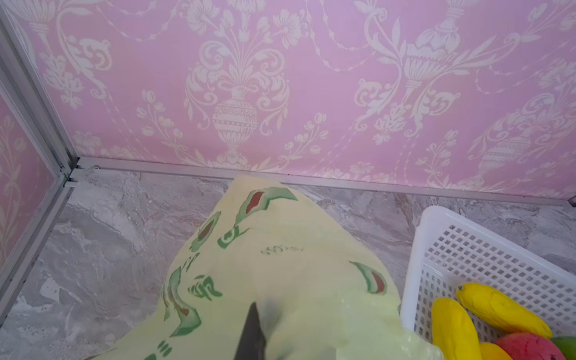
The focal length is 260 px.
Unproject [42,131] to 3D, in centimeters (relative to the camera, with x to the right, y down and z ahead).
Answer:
(-41.6, -7.7, 41.0)

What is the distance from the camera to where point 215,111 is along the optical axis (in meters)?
0.448

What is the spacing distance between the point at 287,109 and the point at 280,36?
0.120m

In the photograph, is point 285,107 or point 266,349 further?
point 285,107

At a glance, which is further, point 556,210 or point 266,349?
point 556,210

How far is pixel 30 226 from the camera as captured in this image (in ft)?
1.358

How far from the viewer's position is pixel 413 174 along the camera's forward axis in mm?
616

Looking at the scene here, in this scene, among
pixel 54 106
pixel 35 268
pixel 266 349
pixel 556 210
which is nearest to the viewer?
pixel 266 349

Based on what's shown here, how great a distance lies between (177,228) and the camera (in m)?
0.439

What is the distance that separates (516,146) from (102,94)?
2.580 ft

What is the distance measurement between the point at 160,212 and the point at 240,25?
1.025 feet

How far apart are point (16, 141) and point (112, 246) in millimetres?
220

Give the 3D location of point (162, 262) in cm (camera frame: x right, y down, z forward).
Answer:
(-19.5, 11.9, 40.3)

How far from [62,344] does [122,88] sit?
339 mm

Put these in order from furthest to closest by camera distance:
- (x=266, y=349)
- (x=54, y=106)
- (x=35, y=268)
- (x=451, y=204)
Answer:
(x=451, y=204), (x=54, y=106), (x=35, y=268), (x=266, y=349)

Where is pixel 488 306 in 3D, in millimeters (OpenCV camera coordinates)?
(302, 178, 444)

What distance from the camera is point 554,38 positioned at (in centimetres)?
40.5

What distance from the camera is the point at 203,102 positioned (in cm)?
43.2

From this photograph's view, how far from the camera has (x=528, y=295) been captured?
46.3cm

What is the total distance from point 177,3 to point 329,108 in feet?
0.901

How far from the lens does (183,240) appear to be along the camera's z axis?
43.2 cm

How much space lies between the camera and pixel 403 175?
0.617 metres

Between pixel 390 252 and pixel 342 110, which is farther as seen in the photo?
pixel 390 252
